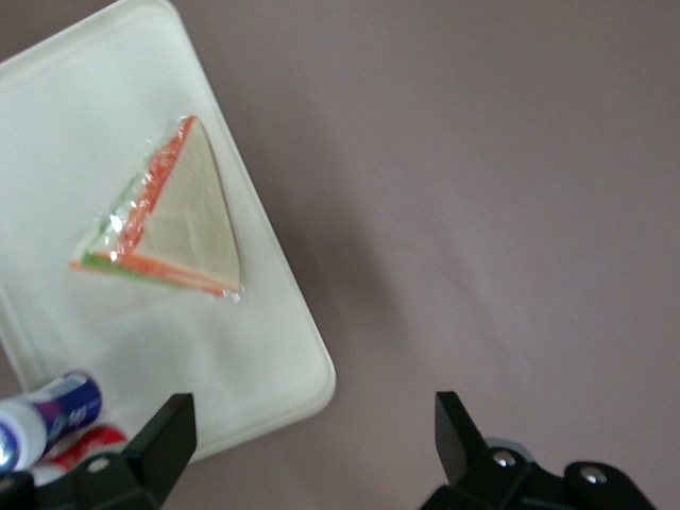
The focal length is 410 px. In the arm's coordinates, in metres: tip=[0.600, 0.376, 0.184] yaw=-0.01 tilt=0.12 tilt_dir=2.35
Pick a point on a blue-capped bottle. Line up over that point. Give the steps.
Blue-capped bottle: at (36, 419)
Spot straight below the gripper: (353, 307)
Error right in the image ≈ -0.230 m
Error up in the image ≈ -0.068 m
Image right, in the arm's axes = (cos(yaw), sin(yaw)) = (cos(-0.01), sin(-0.01)) = (1.000, -0.010)
Image up, in the arm's axes = (-sin(yaw), cos(yaw)) = (0.010, 1.000)
Move = error right · image right + error up · image up = -0.230 · (1.000, -0.010) + (-0.068) · (0.010, 1.000) = (-0.231, -0.066) m
New position = tip + move = (0.600, 0.376) + (-0.231, -0.066) = (0.369, 0.310) m
Length of the move = √((-0.231)² + (-0.066)²) = 0.240 m
Lined up already (within 0.02 m)? 0.240 ≥ 0.02, so no
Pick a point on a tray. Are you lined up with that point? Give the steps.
Tray: at (102, 85)
Spot straight below the gripper: (353, 307)
Error right in the image ≈ -0.214 m
Error up in the image ≈ 0.197 m
Image right, in the arm's axes = (cos(yaw), sin(yaw)) = (cos(-0.01), sin(-0.01)) = (1.000, -0.010)
Image up, in the arm's axes = (-sin(yaw), cos(yaw)) = (0.010, 1.000)
Move = error right · image right + error up · image up = -0.214 · (1.000, -0.010) + 0.197 · (0.010, 1.000) = (-0.212, 0.199) m
New position = tip + move = (0.600, 0.376) + (-0.212, 0.199) = (0.388, 0.575) m
Length of the move = √((-0.212)² + 0.199²) = 0.291 m
Lined up (within 0.02 m)? 0.291 ≥ 0.02, so no
